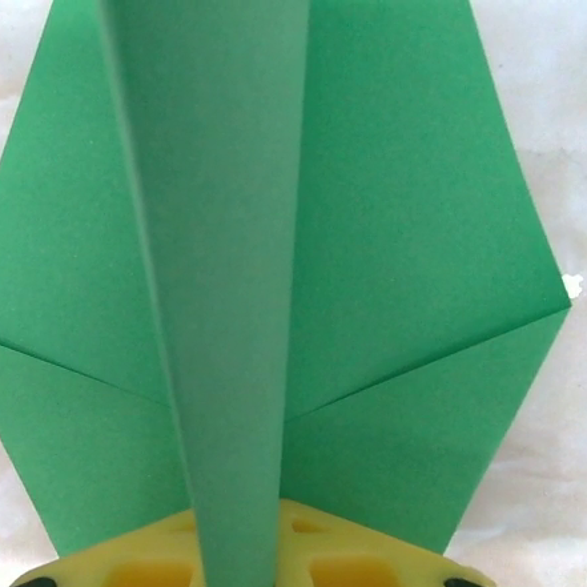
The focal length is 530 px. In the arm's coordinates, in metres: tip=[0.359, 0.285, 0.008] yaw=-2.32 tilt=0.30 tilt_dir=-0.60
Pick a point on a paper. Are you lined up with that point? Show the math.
Paper: pixel (425, 305)
Where the gripper would land: (252, 522)
Gap right in the picture ≈ 0.027 m
Gap up in the picture ≈ 0.039 m
Picture right, in the arm's axes = (cos(yaw), sin(yaw)) = (cos(-2.32), sin(-2.32)) = (-0.681, -0.732)
Picture up, in the arm's axes = (-sin(yaw), cos(yaw)) = (0.732, -0.681)
Move = gap right · picture right + gap up · picture up = 0.027 · (-0.681, -0.732) + 0.039 · (0.732, -0.681) = (0.010, -0.046) m
Goal = tip + move = (0.359, 0.285) + (0.010, -0.046) = (0.369, 0.239) m
Length of the move = √(0.010² + (-0.046)²) = 0.047 m
Lined up (within 0.02 m)? 0.047 ≥ 0.02, so no
